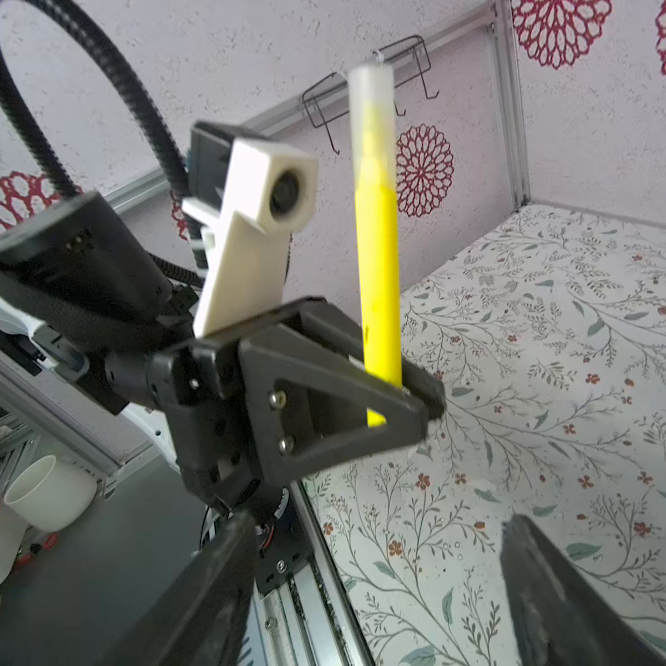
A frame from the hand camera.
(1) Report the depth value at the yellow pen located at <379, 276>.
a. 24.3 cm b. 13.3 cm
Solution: b
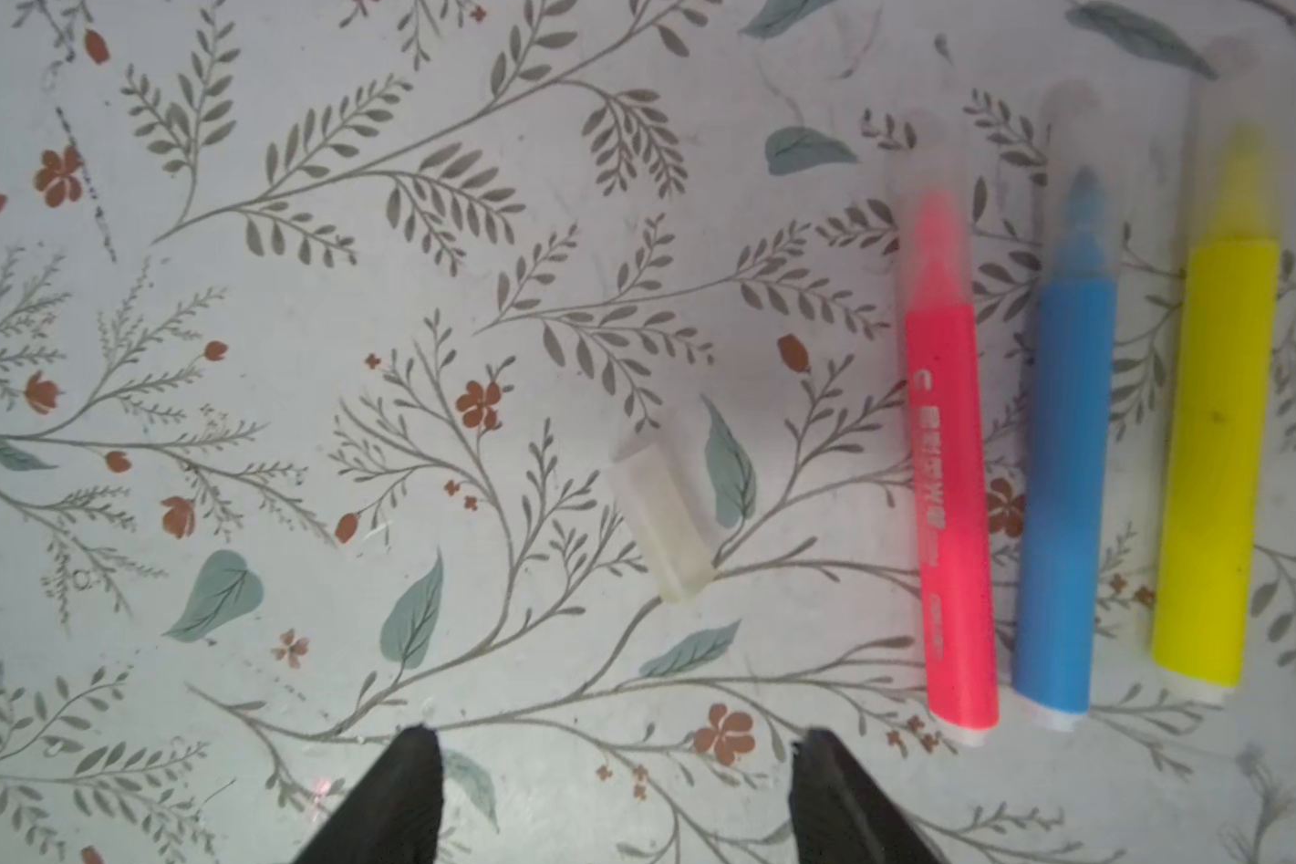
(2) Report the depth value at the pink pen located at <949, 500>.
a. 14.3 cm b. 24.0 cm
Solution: a
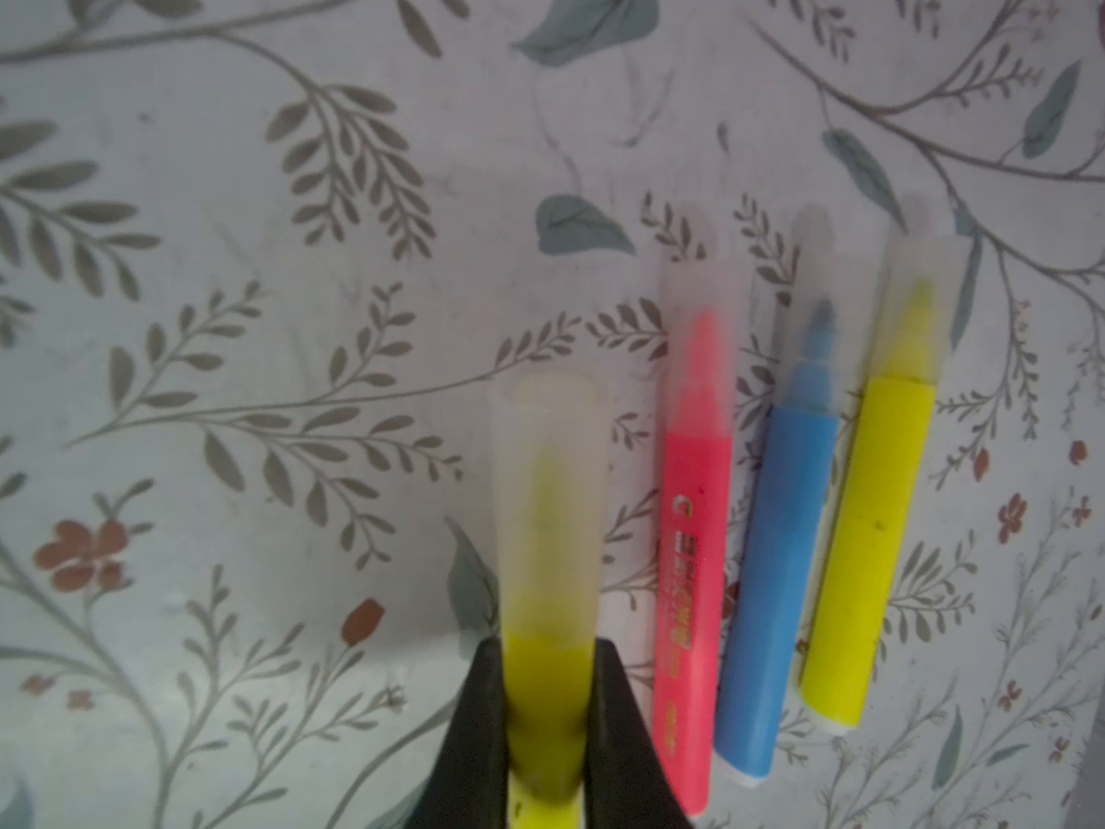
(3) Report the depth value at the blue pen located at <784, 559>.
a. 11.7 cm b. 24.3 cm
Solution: a
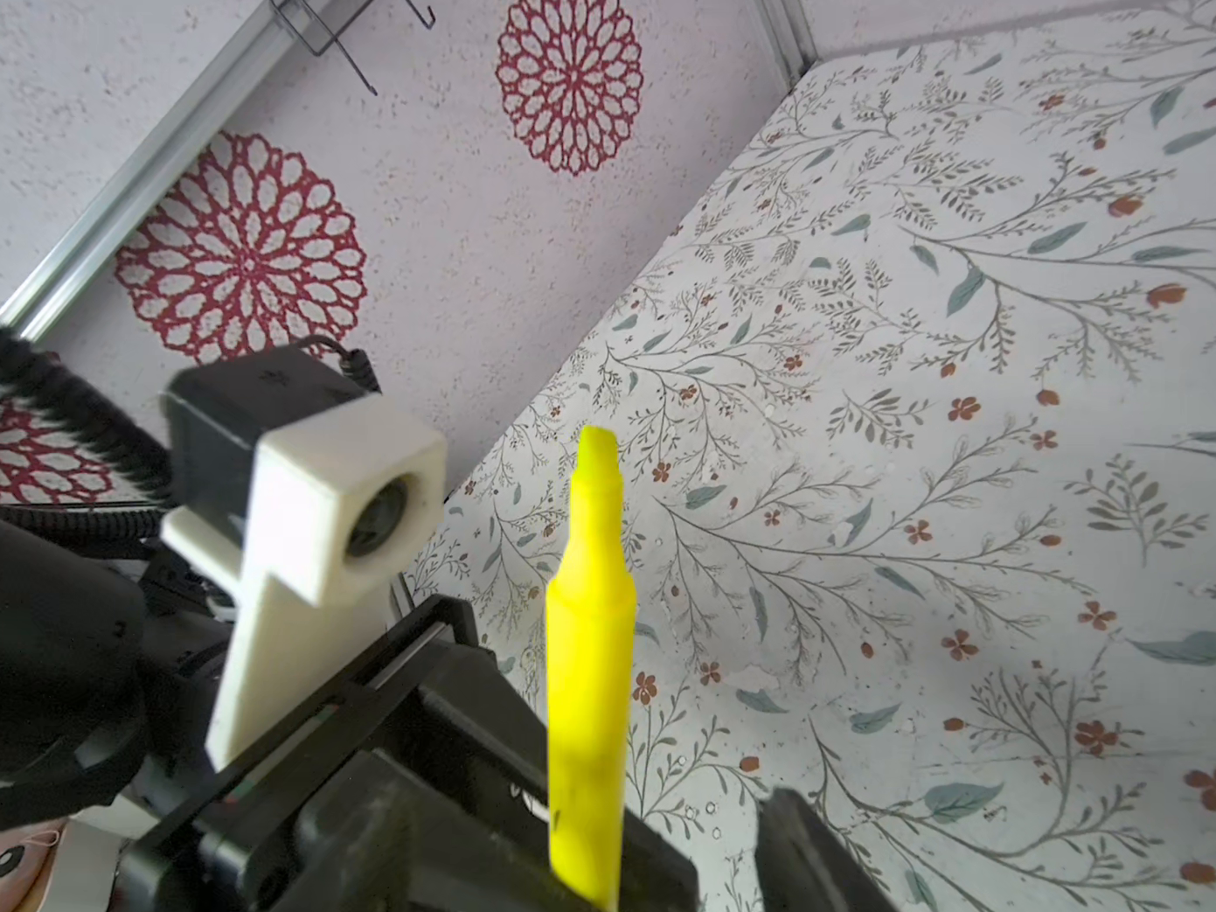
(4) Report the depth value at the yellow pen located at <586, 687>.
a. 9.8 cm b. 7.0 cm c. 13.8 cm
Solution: a
